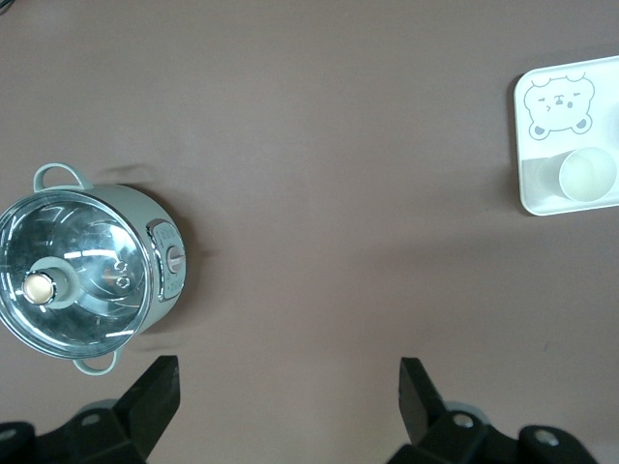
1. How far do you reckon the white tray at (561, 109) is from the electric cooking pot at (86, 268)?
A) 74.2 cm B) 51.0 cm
A
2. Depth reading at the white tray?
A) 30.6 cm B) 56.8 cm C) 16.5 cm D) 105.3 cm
B
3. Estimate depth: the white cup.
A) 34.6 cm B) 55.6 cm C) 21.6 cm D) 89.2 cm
B
